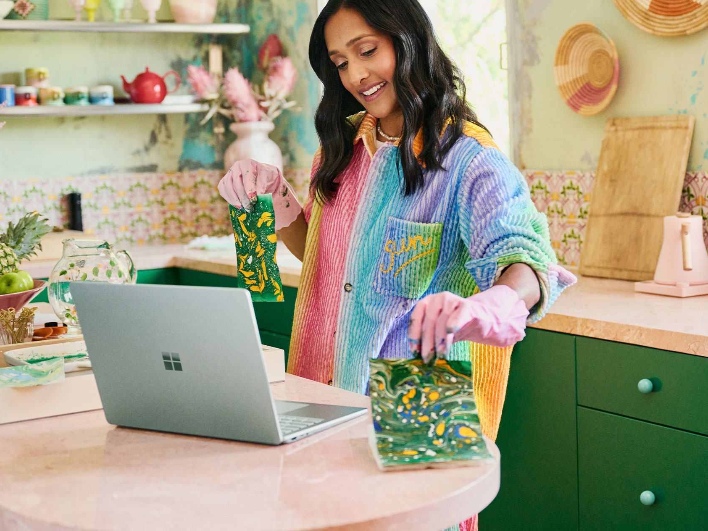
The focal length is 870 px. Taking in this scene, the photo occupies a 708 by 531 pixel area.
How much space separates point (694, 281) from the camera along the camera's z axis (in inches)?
91.1

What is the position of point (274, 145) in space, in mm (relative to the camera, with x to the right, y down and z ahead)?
(-385, -580, 4174)

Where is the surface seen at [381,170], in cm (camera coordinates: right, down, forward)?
(5, -19, 170)

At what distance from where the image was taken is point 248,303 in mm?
967

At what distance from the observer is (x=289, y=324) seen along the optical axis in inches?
124

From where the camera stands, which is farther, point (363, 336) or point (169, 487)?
point (363, 336)

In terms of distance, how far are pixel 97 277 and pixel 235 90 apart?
269 centimetres

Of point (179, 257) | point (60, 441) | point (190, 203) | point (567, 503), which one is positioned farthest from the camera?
point (190, 203)

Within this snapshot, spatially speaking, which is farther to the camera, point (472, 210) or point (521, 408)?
point (521, 408)

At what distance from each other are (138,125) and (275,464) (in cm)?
355

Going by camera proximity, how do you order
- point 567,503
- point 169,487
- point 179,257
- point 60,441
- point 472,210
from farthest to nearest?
point 179,257 > point 567,503 > point 472,210 > point 60,441 > point 169,487

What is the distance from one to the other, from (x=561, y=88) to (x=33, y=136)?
2477 mm

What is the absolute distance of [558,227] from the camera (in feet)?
9.57

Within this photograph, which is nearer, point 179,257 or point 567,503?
point 567,503

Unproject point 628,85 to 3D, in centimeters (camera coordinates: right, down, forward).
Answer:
(83, -54, 261)

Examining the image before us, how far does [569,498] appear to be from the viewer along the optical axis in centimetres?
216

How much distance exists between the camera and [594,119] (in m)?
2.74

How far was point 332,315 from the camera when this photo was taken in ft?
5.71

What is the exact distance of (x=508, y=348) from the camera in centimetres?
169

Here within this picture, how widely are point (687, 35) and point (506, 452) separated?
1.26 meters

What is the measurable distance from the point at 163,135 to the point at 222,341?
350 cm

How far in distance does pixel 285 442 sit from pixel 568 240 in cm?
201

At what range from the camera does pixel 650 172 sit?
251cm
